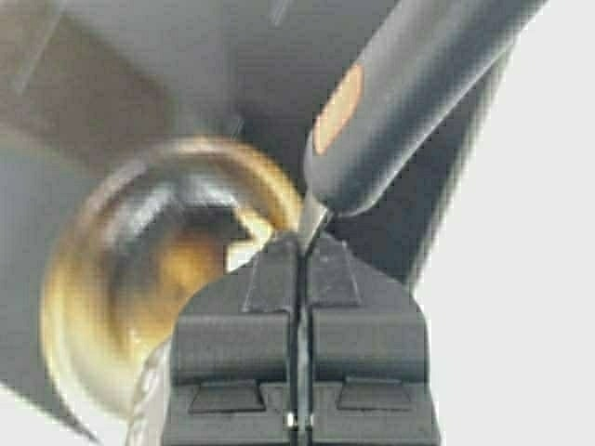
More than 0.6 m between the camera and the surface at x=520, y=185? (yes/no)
No.
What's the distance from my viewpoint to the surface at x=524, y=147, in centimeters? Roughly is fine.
35 cm.
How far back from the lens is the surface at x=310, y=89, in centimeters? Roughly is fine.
41 cm.
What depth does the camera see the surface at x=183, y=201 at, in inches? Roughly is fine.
16 in.
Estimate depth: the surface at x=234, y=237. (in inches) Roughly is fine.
16 in.
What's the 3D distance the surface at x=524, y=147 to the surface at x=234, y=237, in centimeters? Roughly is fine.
19 cm.
